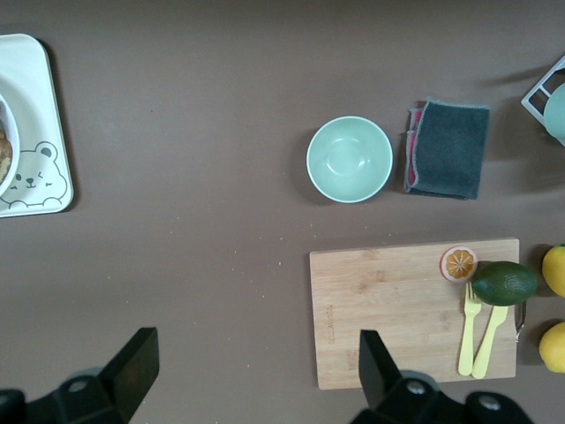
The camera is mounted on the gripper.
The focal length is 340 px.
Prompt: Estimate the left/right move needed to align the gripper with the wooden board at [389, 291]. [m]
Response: 0.182 right

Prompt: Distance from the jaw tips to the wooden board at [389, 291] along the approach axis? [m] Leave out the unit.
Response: 0.370

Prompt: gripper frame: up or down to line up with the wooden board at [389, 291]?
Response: down

